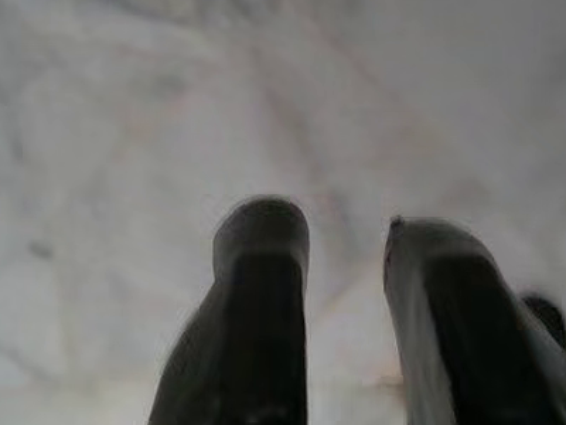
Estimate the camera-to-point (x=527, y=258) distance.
0.617 meters
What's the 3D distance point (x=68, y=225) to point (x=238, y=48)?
0.289 meters
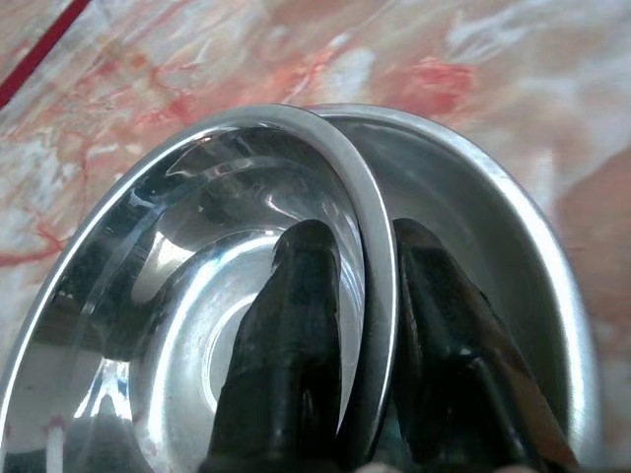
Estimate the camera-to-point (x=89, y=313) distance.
0.153 meters
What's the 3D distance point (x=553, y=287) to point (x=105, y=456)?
0.148 meters
